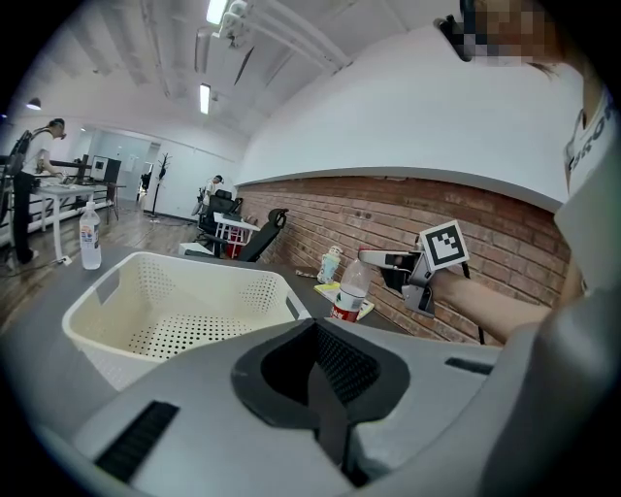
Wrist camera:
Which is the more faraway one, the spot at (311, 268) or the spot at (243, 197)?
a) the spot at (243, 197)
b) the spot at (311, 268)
a
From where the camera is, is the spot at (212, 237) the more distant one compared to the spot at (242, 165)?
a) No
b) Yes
a
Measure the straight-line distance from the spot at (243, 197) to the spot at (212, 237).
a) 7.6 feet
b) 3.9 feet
a
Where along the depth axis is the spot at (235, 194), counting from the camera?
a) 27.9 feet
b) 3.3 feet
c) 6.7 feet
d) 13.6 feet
d
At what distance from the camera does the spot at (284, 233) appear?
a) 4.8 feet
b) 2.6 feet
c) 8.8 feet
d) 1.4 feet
a
